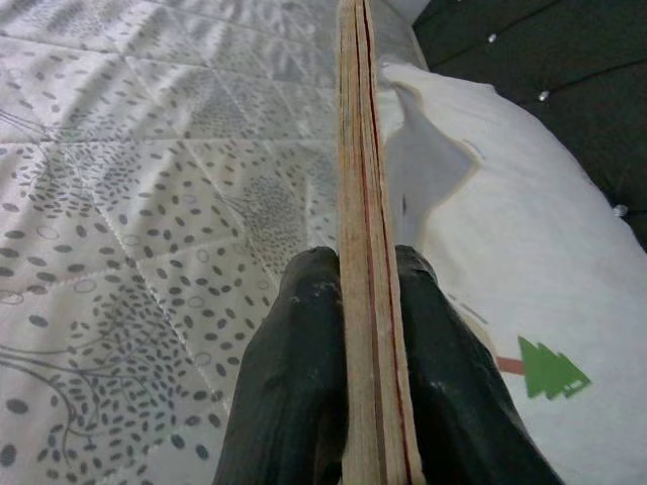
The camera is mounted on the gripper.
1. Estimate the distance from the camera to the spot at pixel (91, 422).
It's about 20.1 centimeters away.
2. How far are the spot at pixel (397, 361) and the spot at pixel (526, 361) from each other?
Estimated: 24.5 centimeters.
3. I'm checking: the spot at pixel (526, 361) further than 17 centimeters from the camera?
yes
